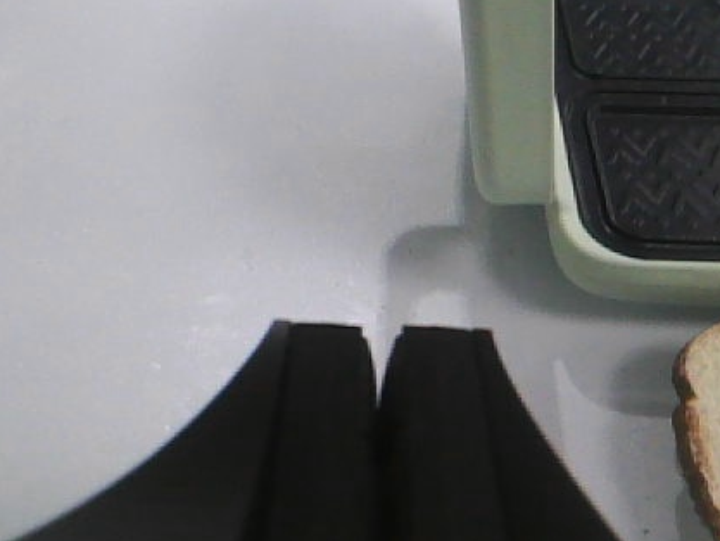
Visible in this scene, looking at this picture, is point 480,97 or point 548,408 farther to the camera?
point 548,408

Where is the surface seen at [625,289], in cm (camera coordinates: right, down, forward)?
(12.4, 0.9, 39.6)

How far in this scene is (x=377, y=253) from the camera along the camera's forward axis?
1.525 ft

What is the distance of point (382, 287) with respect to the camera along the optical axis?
449 millimetres

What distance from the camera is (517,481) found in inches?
3.38

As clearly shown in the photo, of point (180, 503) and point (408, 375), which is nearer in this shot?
point (180, 503)

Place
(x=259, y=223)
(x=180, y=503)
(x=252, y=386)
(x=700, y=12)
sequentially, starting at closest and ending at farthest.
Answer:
(x=180, y=503), (x=252, y=386), (x=259, y=223), (x=700, y=12)

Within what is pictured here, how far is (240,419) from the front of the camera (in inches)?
3.68

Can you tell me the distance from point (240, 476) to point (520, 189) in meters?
0.292

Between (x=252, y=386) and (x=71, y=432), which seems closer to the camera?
(x=252, y=386)

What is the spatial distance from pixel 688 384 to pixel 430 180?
19.7 cm

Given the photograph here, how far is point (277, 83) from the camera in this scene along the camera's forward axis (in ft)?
1.840

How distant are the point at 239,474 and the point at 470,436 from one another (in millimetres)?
25

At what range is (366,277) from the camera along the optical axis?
0.453m

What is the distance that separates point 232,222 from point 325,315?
0.281 feet

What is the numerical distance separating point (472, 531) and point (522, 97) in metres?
0.263

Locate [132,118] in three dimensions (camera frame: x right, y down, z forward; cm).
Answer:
(-14.5, -9.7, 53.9)

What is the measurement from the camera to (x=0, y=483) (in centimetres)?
38.4

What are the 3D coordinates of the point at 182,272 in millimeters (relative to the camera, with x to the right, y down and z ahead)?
(-95, 1, 457)

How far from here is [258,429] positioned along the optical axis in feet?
0.299

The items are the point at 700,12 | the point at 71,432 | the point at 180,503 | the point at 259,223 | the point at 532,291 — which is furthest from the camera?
the point at 700,12

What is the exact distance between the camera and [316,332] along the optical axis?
0.376 feet

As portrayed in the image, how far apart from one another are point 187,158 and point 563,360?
25.2cm
